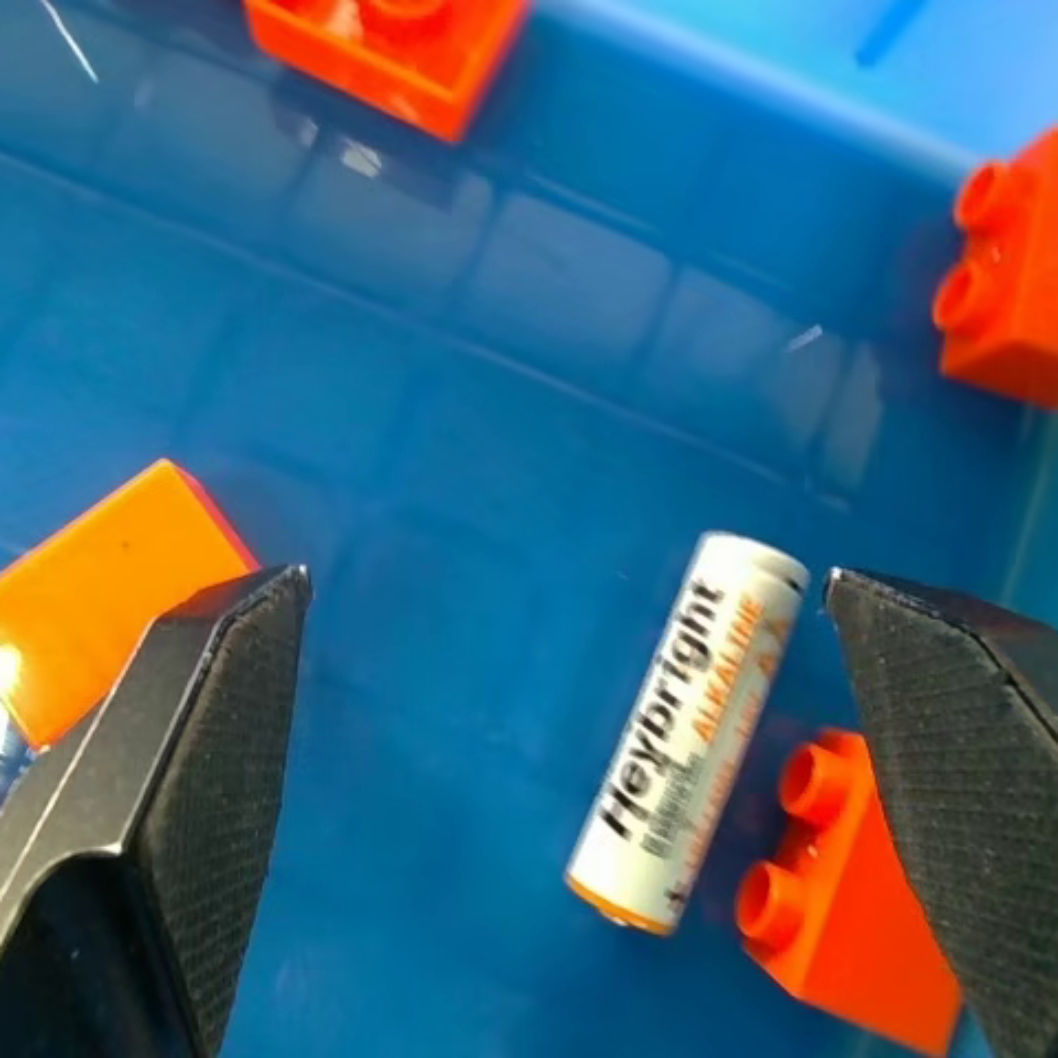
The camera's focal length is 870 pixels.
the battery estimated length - 5 cm
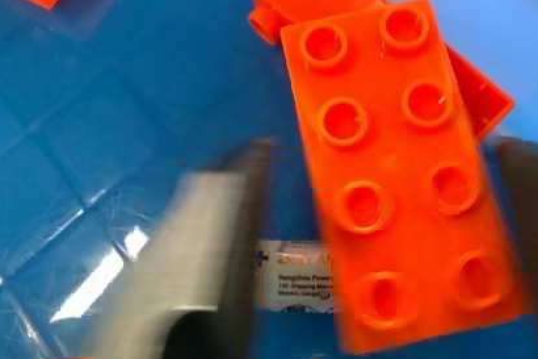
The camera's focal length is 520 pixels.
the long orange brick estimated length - 6 cm
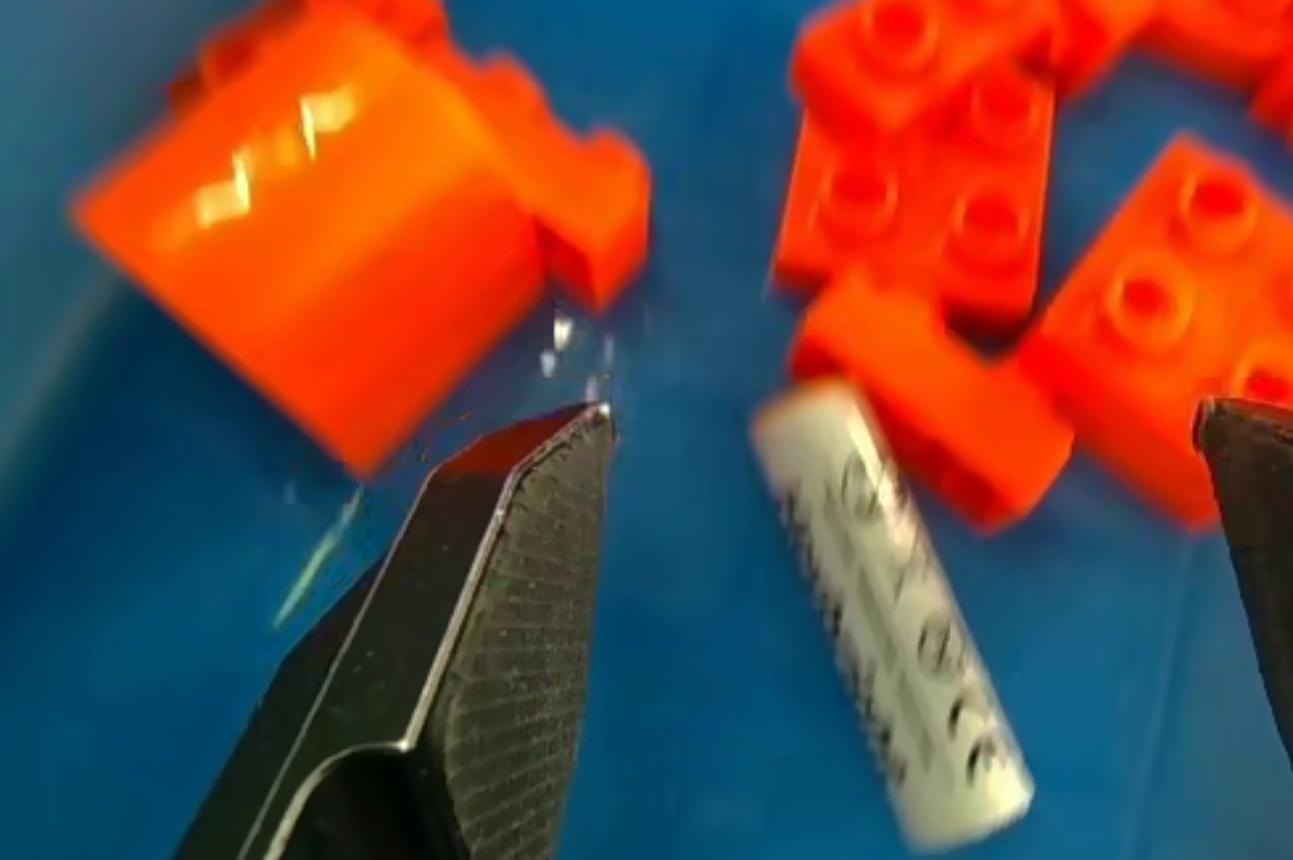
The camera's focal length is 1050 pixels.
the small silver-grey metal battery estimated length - 5 cm
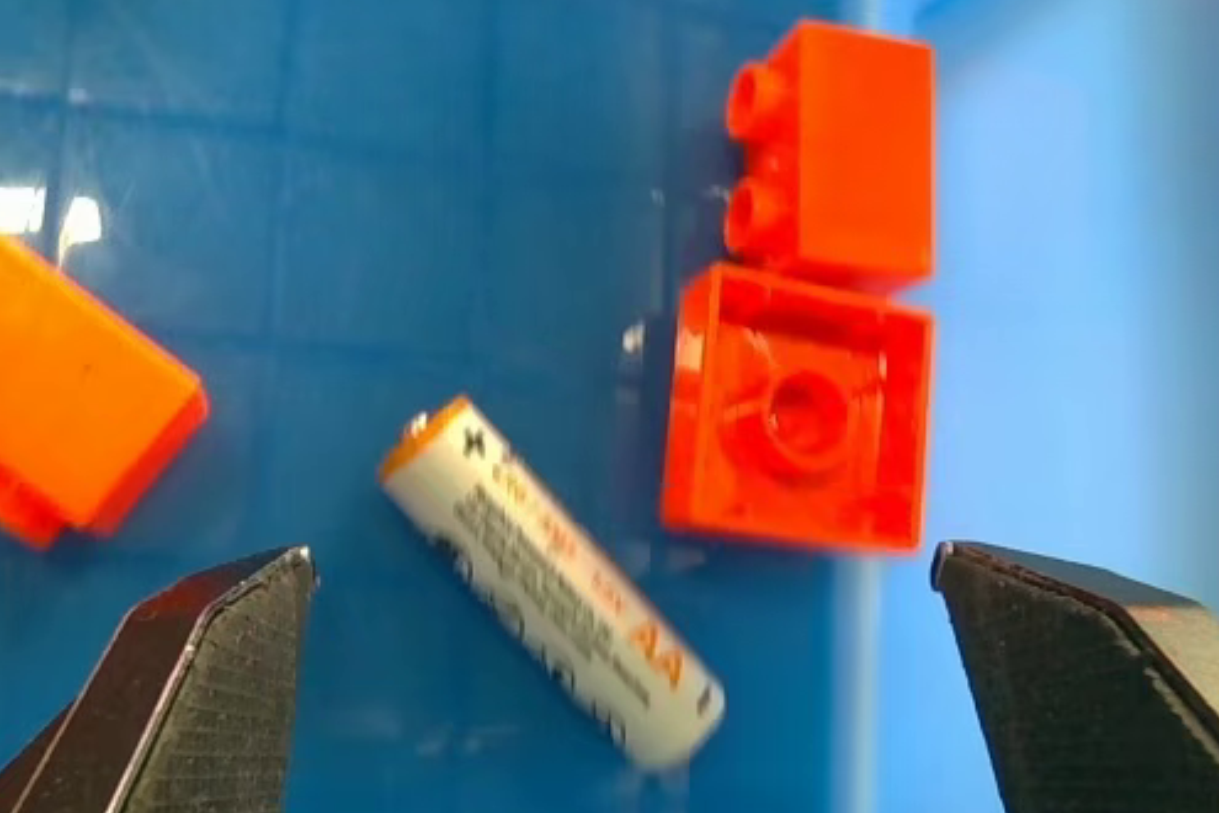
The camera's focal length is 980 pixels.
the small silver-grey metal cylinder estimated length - 5 cm
